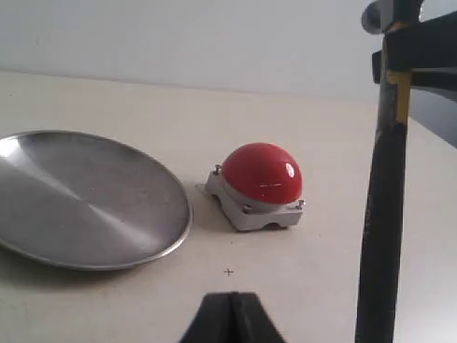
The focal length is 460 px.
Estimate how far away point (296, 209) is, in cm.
49.9
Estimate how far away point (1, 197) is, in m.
0.393
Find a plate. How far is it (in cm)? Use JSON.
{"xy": [69, 200], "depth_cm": 42.3}
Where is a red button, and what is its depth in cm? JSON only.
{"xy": [263, 172], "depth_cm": 46.6}
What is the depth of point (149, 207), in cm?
45.1
